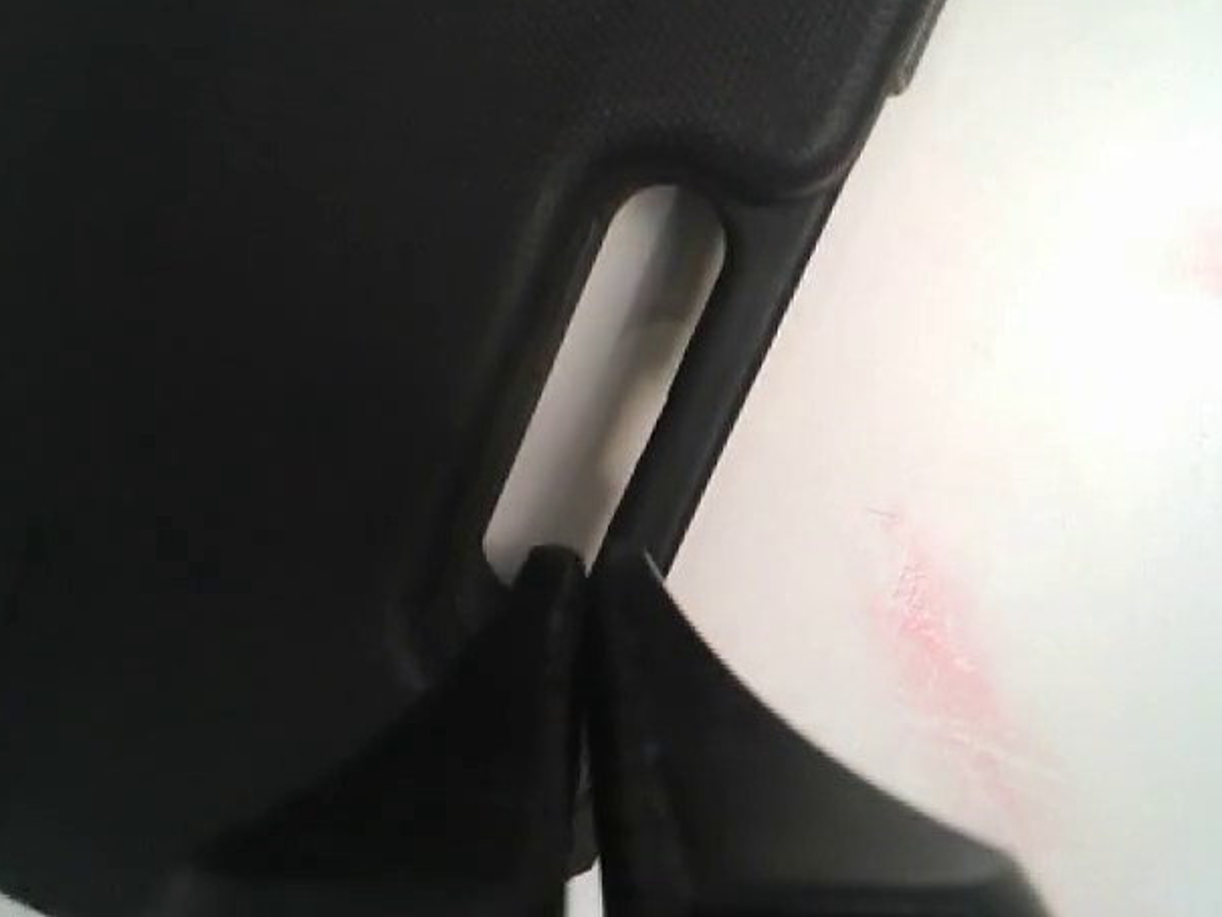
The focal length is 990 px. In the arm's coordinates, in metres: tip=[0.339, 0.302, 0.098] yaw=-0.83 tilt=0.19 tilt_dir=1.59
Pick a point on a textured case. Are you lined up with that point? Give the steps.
Textured case: at (273, 205)
Spot straight below the gripper: (629, 485)
Error right in the image ≈ -0.063 m
Error up in the image ≈ 0.051 m
Image right, in the arm's axes = (cos(yaw), sin(yaw)) = (cos(-0.83), sin(-0.83)) = (0.675, -0.738)
Image up, in the arm's axes = (-sin(yaw), cos(yaw)) = (0.738, 0.675)
Move = error right * image right + error up * image up = -0.063 * (0.675, -0.738) + 0.051 * (0.738, 0.675) = (-0.005, 0.081) m
Goal = tip + move = (0.339, 0.302) + (-0.005, 0.081) = (0.334, 0.383) m
Distance to move = sqrt((-0.005)^2 + 0.081^2) = 0.081 m
Lined up (within 0.02 m)? 0.081 >= 0.02, so no
